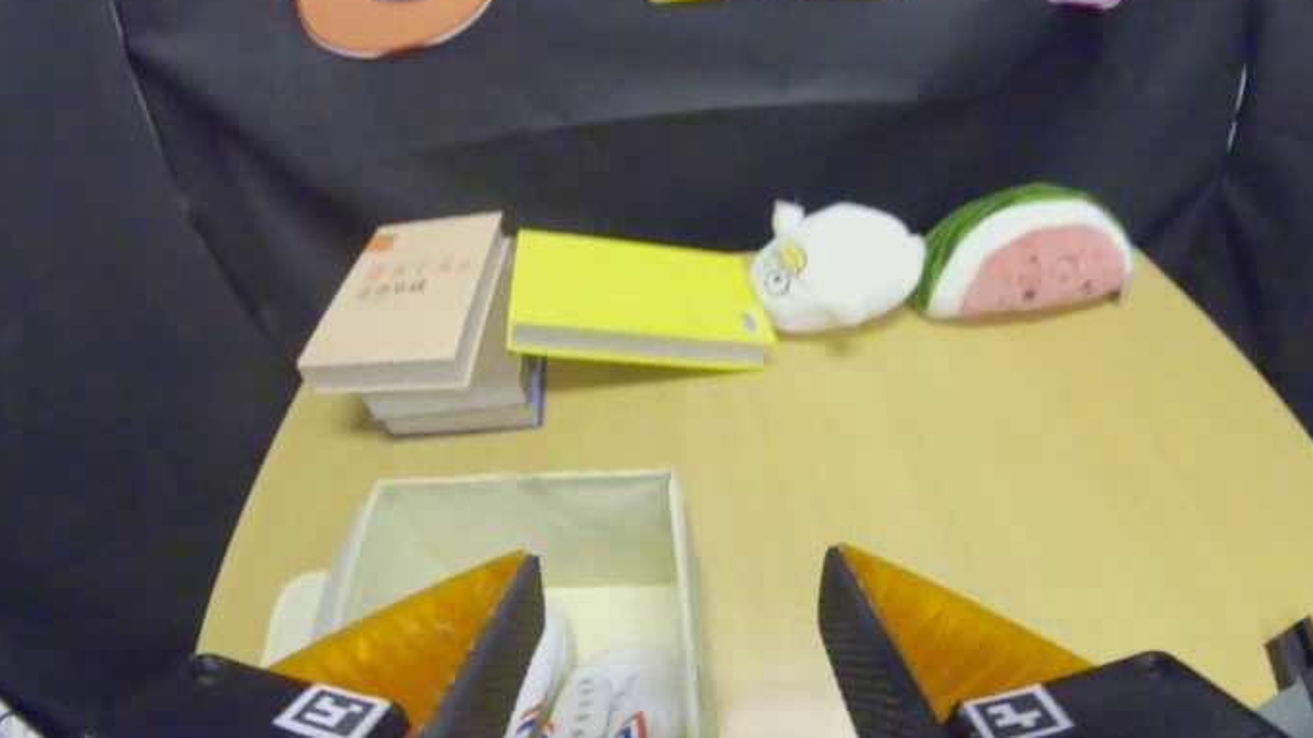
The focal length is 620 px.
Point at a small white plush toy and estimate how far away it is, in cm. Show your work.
Location: (837, 268)
Endpoints: (750, 267), (922, 267)
Size in the image = 922 - 750 = 172 px
Physical size ≈ 18.2 cm
Distance from the camera = focal length * physical size / size in the image = 620 * 18.2 / 172 = 65.6 cm
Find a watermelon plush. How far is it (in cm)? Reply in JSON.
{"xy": [1026, 249], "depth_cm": 57.9}
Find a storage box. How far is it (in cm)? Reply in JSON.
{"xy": [598, 523], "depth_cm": 36.6}
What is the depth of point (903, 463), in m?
0.491
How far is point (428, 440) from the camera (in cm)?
56.2
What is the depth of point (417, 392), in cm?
51.8
